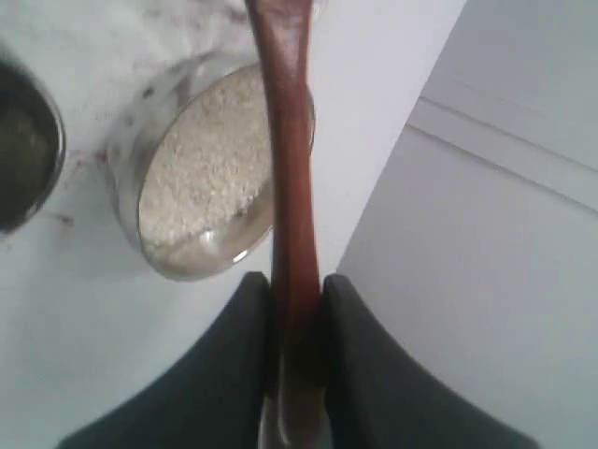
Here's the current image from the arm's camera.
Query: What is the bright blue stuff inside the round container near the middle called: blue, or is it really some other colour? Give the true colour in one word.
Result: Beige
Query: Pick the nearer of pixel (x=144, y=15) and the dark reddish-brown spoon @ (x=290, y=167).
Result: The dark reddish-brown spoon @ (x=290, y=167)
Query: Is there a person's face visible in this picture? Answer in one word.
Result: No
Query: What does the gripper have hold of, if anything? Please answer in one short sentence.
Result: It is holding a long, slender reddish-brown object.
